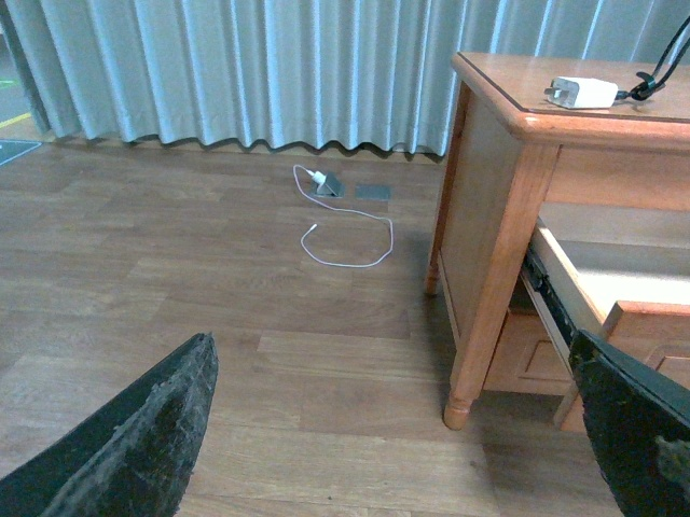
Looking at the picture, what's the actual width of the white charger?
2.7 cm
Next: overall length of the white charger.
6.4 cm
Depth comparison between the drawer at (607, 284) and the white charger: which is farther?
the drawer
